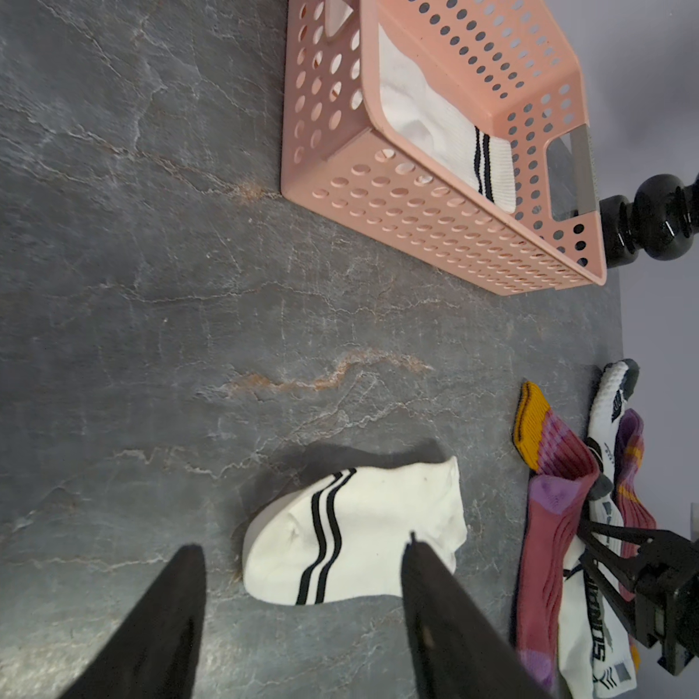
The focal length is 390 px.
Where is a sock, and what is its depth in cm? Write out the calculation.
Location: (328, 540)
Edge pixels: (346, 470), (359, 596)
Size in pixels = sqrt((359 - 346)**2 + (596 - 470)**2) = 127 px
Actual size ~ 7.4 cm
Depth = focal length * actual size / size in pixels = 390 * 7.4 / 127 = 22.7 cm
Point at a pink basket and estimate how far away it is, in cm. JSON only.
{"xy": [359, 176], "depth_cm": 20.2}
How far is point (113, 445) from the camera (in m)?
0.17
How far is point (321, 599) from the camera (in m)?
0.22
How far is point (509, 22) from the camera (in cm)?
33.0
